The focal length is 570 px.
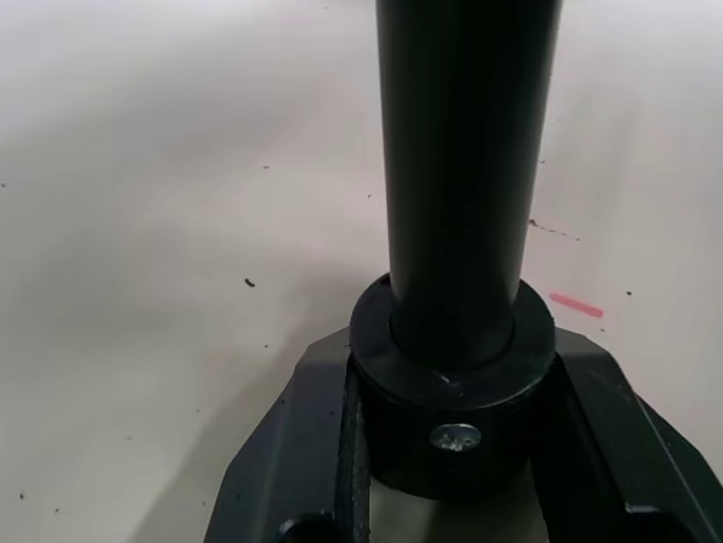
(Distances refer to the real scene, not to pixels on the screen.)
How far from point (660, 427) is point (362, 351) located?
38 millimetres

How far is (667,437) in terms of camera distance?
6.4 centimetres

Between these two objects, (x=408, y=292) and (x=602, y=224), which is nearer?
(x=408, y=292)

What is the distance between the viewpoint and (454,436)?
71 millimetres

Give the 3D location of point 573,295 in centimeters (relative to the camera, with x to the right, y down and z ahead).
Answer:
(4.4, 0.5, 11.6)

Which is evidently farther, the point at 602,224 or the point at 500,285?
the point at 602,224

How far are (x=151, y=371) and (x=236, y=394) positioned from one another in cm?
1.7

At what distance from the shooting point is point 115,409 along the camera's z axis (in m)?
0.100

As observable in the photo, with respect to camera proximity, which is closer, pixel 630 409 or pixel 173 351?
pixel 630 409

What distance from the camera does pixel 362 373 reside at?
75 mm

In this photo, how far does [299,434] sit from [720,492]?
4.7 cm

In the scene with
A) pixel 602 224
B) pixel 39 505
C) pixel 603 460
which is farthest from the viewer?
pixel 602 224

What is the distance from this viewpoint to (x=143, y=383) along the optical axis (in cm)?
10.4

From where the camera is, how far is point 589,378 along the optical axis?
0.071m

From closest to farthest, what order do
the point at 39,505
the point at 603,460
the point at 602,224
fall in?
the point at 603,460
the point at 39,505
the point at 602,224

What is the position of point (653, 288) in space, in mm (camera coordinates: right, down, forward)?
(62, 4, 118)

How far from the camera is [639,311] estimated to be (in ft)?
0.371

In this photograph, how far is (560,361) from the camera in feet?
0.246

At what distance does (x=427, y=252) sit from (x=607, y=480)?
0.104 ft

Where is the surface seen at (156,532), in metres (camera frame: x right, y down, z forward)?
(-0.031, 0.039, 0.086)

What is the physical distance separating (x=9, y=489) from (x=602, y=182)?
5.51 inches

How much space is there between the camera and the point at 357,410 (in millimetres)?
73

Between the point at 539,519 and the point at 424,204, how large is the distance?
56 mm
